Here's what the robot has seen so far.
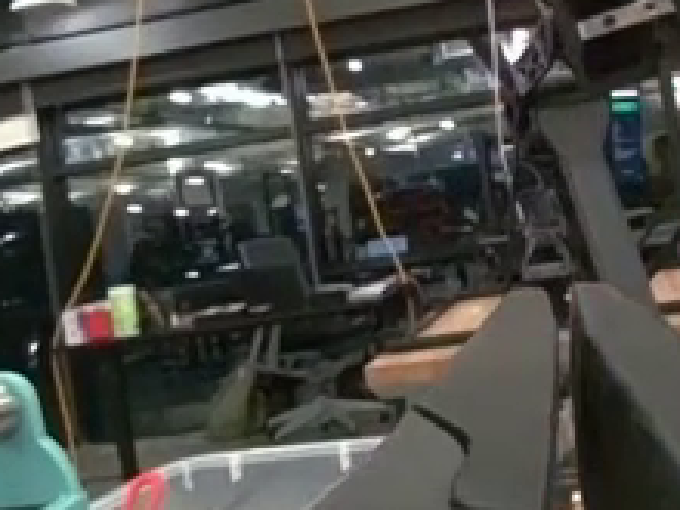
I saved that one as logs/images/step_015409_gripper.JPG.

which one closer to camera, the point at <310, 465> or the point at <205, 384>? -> The point at <310, 465> is closer.
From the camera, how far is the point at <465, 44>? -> Close to 513 centimeters.
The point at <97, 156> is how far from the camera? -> Close to 549 centimeters.
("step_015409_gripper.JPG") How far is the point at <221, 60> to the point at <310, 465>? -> I'd say 483 centimeters.
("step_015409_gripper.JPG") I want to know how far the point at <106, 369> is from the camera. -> Maybe 532 centimeters.
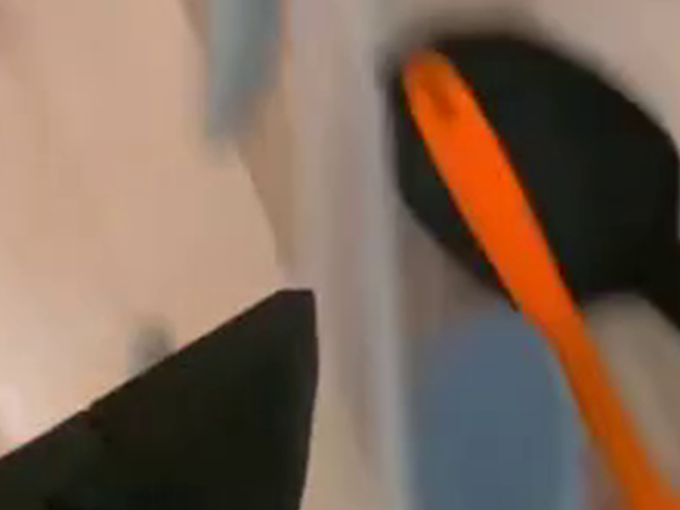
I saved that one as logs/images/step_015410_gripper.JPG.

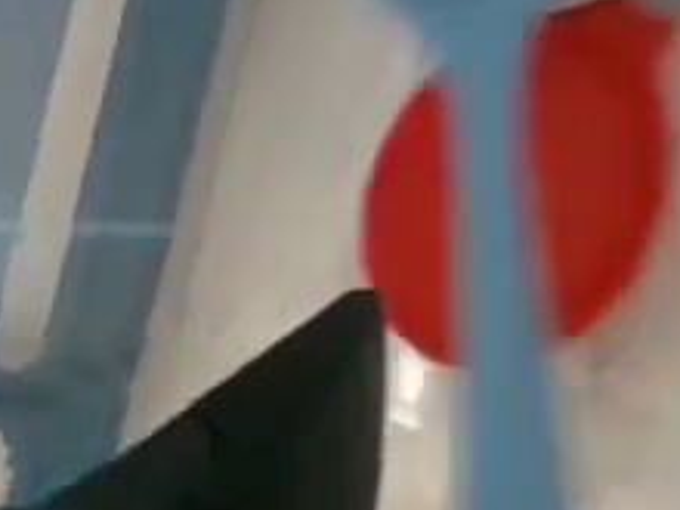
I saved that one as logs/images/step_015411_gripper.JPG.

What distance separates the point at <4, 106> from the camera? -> 31 centimeters.
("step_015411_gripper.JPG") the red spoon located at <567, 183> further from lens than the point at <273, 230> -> No.
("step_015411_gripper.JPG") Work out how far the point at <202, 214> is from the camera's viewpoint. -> Maybe 30 centimeters.
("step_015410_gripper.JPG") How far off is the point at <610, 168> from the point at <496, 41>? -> approx 5 centimeters
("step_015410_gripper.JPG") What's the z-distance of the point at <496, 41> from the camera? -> It's about 30 centimeters away.
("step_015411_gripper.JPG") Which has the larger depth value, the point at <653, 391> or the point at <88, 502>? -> The point at <653, 391>, by depth.
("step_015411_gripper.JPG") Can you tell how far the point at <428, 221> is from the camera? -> About 26 centimeters.
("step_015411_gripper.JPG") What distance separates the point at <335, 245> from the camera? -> The camera is 29 centimeters from the point at <335, 245>.
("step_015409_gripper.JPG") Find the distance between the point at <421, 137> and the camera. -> Maybe 517 centimeters.
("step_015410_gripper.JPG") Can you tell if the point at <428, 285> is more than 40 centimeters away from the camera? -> No.
